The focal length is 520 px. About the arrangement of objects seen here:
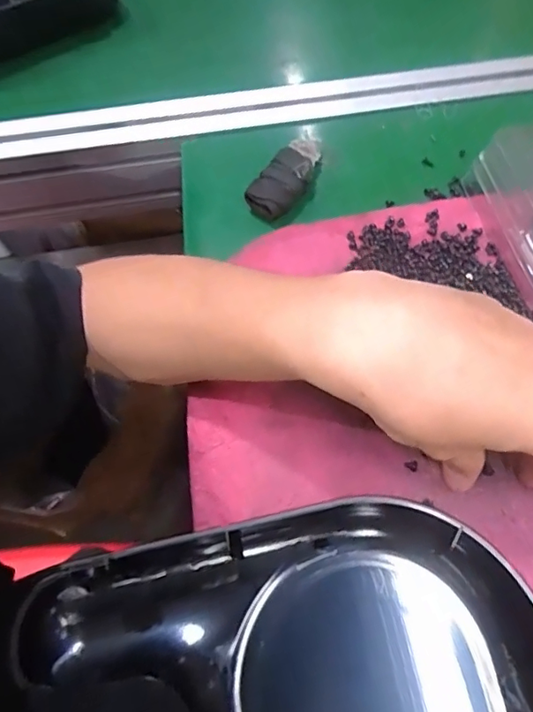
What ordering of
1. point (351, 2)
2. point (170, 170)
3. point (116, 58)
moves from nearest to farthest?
point (170, 170)
point (116, 58)
point (351, 2)

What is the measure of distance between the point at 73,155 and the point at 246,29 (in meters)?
0.61

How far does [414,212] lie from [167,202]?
0.23 metres

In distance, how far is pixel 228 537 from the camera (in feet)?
0.82

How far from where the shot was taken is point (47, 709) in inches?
13.69

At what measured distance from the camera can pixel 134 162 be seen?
41.3cm

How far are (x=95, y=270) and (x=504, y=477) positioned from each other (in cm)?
25.8

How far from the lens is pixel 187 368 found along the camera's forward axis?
0.872 ft

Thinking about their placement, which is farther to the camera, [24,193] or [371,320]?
[24,193]

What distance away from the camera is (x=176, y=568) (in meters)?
0.25

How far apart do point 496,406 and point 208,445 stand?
156 mm

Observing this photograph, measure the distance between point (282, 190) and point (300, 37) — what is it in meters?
0.80

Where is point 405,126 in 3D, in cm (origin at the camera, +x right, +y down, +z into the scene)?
(10.3, -16.9, 35.9)

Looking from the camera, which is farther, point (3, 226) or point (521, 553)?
point (3, 226)

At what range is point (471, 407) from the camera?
0.590ft

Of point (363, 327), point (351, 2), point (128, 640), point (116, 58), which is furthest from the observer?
point (351, 2)

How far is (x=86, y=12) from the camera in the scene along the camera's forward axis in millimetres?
444

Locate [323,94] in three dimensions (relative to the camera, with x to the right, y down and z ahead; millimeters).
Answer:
(46, -210, 394)

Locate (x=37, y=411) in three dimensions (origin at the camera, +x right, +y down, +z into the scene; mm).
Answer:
(-117, 26, 289)

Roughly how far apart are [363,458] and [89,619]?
0.460ft

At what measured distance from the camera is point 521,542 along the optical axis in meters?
0.25

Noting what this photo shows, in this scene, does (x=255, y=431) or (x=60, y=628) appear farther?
(x=255, y=431)

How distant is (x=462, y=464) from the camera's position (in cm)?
24.3
